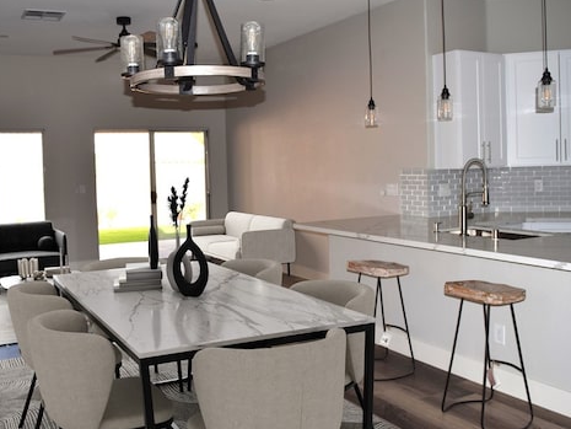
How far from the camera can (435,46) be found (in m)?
6.22

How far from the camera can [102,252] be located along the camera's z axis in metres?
10.1

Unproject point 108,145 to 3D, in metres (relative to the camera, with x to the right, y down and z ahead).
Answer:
(-2.68, -1.04, 9.78)

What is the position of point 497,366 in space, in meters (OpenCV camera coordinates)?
(1.35, 0.97, 4.29)

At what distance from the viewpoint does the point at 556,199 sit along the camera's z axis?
22.2 ft

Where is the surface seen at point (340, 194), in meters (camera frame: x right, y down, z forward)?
(0.64, -0.23, 7.65)

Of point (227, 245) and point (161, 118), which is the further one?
point (161, 118)

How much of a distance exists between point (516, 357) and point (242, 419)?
2417 mm

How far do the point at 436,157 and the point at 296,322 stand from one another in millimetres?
3878

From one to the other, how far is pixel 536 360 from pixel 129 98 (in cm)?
735

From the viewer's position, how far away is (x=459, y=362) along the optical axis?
4.57m

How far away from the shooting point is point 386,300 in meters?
5.22

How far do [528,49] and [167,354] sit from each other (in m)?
5.38

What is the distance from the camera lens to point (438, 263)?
4.71m

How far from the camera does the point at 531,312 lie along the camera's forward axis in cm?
405

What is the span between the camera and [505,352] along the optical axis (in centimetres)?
422

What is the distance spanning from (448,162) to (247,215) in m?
3.42

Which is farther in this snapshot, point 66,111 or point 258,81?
point 66,111

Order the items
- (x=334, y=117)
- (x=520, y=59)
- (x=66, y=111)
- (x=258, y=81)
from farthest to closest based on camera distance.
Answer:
(x=66, y=111) > (x=334, y=117) > (x=520, y=59) > (x=258, y=81)

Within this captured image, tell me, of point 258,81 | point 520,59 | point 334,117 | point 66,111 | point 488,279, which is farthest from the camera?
point 66,111

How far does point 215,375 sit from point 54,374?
28.9 inches

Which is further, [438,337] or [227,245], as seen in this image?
[227,245]

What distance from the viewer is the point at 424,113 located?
20.6 feet
